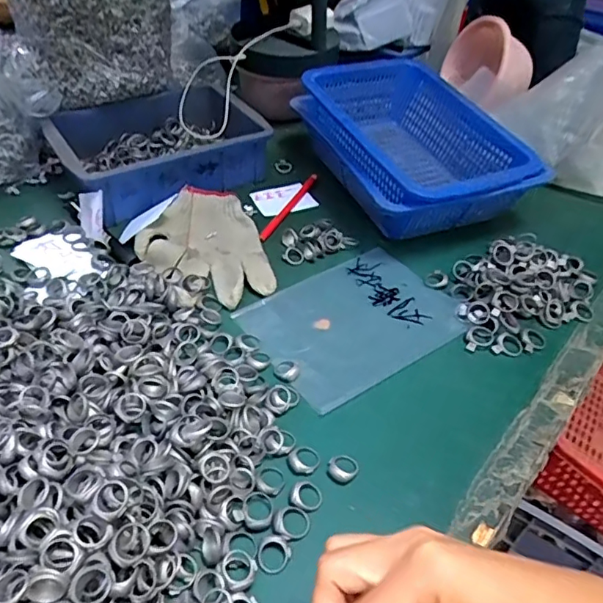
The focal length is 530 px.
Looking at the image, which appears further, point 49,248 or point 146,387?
point 49,248

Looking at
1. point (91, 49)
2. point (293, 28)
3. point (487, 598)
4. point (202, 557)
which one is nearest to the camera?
point (487, 598)

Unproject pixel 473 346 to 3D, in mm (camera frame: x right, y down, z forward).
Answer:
(163, 43, 504)

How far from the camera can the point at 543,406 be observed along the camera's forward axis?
0.460 m

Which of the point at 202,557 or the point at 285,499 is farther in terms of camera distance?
the point at 285,499

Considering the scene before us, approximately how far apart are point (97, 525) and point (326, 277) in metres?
0.333

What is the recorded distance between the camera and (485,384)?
477 mm

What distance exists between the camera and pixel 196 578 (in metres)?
0.340

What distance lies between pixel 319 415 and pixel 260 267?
194 millimetres

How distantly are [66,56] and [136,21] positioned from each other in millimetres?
98

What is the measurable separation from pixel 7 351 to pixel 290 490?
262 millimetres

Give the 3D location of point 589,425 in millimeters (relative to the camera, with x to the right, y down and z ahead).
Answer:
(555, 240, 1029)

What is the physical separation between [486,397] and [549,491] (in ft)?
1.803

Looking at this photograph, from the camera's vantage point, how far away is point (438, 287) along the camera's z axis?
0.569 m

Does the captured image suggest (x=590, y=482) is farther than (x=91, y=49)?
Yes

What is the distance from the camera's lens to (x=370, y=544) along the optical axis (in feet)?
0.822

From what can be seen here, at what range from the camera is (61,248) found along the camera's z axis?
0.592m

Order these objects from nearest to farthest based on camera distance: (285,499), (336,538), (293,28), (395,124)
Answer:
(336,538), (285,499), (395,124), (293,28)

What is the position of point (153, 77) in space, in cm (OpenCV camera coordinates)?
(-20.2, -30.6, 72.8)

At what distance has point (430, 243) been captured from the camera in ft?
2.034

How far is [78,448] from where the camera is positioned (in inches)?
14.58

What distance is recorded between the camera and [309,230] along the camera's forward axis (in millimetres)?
629

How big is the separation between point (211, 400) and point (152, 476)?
80mm
